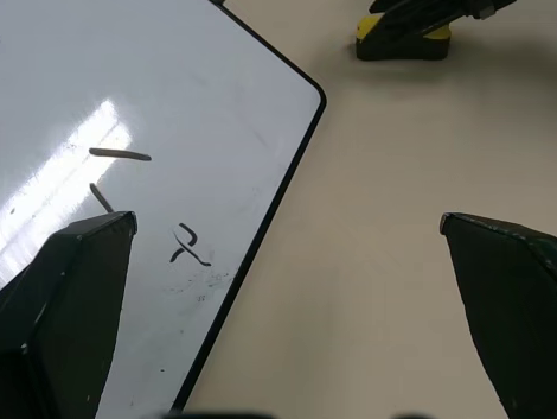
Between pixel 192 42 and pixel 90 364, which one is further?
pixel 192 42

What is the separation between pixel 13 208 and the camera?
7.26 inches

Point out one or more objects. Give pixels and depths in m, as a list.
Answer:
- eraser [434,49]: 0.325 m

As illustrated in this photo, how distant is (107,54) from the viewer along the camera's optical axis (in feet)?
0.784

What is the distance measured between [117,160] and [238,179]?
6.5 cm

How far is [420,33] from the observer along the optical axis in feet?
1.059

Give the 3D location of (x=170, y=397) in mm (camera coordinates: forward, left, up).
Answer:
(188, 43, -75)

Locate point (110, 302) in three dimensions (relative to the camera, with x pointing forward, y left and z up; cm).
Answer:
(8.5, 3.1, -1.7)

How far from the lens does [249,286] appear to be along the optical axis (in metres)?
0.234

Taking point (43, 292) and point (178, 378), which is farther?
point (178, 378)

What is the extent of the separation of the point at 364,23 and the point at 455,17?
67 mm

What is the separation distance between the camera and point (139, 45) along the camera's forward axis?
253 mm

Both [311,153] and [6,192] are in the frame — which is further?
[311,153]

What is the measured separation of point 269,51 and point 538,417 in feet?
0.912

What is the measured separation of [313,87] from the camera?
0.319 meters

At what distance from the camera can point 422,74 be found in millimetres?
320

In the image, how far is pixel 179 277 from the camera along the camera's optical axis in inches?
8.34

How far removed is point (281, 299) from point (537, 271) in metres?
0.161
